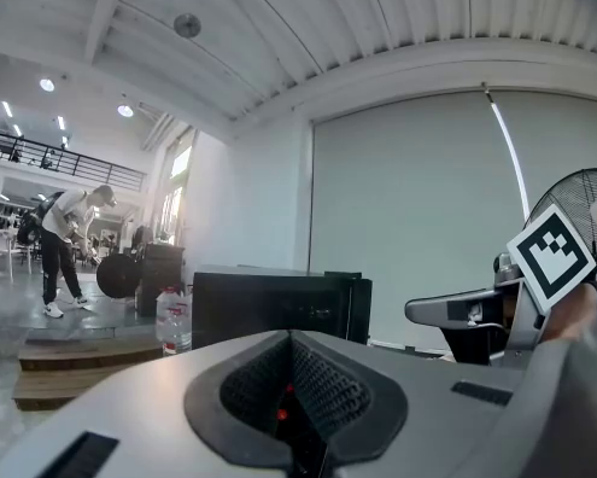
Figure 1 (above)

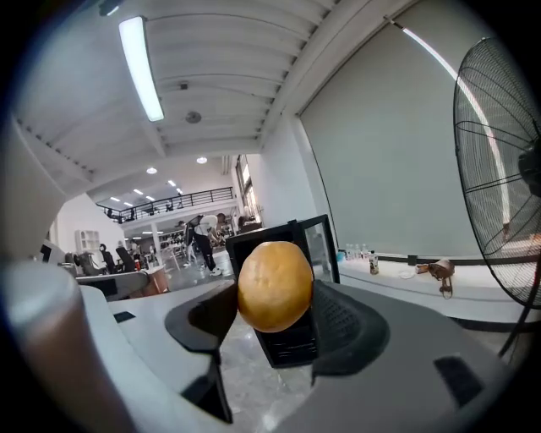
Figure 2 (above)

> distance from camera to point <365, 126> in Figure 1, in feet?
I'd estimate 5.5ft.
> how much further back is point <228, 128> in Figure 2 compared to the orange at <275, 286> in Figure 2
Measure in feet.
by 6.9ft
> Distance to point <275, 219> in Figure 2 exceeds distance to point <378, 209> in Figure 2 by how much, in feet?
My estimate is 6.1ft.
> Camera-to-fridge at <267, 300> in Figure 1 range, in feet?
The camera is 1.3ft from the fridge at <267, 300> in Figure 1.
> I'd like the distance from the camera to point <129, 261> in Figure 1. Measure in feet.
8.1ft from the camera.
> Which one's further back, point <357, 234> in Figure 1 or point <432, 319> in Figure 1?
Probably point <357, 234> in Figure 1.
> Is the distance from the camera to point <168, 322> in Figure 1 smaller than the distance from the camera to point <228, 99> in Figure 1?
yes
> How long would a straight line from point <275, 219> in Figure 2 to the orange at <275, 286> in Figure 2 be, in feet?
Around 9.5ft, point to point.
